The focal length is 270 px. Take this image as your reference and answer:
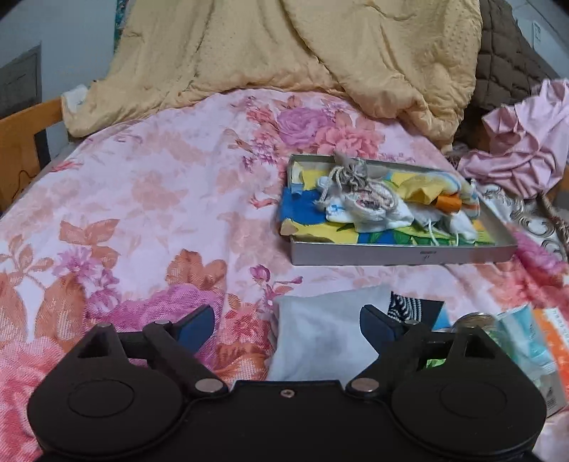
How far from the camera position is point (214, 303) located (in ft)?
0.68

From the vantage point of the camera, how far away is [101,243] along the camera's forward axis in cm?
19.6

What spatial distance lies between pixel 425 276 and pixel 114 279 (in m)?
0.34

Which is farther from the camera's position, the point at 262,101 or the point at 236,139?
the point at 262,101

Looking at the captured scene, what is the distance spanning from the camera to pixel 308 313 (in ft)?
0.63

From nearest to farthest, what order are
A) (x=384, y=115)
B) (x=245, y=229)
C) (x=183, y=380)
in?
(x=183, y=380) < (x=245, y=229) < (x=384, y=115)

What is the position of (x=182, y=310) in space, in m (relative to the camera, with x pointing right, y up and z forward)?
(-0.084, -0.053, 0.195)

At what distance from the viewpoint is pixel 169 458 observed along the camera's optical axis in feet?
0.11

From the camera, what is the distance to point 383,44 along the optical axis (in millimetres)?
645

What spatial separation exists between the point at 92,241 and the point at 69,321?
82mm

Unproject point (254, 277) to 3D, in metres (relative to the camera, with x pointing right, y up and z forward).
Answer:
(-0.033, -0.033, 0.262)

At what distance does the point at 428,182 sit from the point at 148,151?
1.443 ft

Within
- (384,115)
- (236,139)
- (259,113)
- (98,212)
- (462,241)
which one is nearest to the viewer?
(98,212)

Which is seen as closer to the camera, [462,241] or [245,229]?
[245,229]

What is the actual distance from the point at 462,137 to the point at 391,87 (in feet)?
1.14

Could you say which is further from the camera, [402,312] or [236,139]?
[236,139]

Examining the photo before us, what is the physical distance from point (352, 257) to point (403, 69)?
0.70 metres

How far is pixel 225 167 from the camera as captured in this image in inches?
15.58

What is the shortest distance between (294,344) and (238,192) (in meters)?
0.24

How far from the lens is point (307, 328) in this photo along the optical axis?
183 mm

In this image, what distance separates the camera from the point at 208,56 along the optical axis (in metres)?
0.54

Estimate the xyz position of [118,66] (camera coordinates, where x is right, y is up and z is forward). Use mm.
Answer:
(-558, 588, 590)

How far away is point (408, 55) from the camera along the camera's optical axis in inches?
24.63
